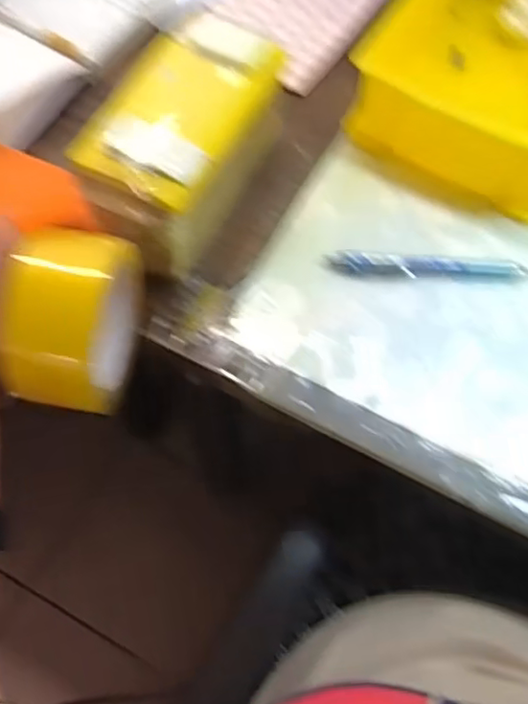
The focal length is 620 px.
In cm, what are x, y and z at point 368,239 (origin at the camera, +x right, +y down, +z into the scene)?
(7.8, -8.3, 47.0)

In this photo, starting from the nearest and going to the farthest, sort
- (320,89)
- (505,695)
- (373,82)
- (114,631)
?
(505,695) → (373,82) → (320,89) → (114,631)

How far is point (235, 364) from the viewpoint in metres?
0.43

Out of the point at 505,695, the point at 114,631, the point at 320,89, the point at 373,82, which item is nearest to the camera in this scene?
the point at 505,695

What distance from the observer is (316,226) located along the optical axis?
474 millimetres

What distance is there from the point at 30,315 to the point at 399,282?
25.5 centimetres

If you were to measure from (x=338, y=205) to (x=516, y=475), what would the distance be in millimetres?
231

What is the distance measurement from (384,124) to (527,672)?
0.38 m

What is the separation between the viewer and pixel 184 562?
100.7 centimetres

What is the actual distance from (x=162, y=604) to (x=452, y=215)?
0.80 metres

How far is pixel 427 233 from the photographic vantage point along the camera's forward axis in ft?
1.54

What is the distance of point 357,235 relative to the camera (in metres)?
0.47

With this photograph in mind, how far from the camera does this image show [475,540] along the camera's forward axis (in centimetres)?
47.7

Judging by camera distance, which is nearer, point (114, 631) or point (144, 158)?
point (144, 158)

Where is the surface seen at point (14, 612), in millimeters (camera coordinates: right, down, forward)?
(-393, 411, 962)

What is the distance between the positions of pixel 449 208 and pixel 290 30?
0.23 metres

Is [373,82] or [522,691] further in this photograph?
[373,82]

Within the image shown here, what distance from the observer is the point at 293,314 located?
1.470 ft

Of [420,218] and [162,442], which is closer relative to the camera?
[420,218]

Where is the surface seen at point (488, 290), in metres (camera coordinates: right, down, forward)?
(0.161, -0.044, 0.457)

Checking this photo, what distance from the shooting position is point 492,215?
47.4 cm

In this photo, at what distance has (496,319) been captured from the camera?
448 mm

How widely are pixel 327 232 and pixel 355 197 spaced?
3.9 cm
